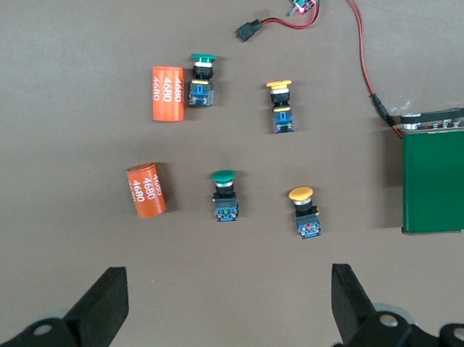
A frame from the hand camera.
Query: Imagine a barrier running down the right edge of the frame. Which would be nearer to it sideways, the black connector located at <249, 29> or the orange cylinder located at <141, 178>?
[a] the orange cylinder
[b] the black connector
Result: b
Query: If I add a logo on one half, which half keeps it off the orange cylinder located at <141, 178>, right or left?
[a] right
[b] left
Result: a
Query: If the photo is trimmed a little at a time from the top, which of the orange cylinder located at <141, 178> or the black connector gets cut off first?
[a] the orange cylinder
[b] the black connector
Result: b
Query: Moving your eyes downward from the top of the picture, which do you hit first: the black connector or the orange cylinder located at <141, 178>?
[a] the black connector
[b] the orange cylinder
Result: a
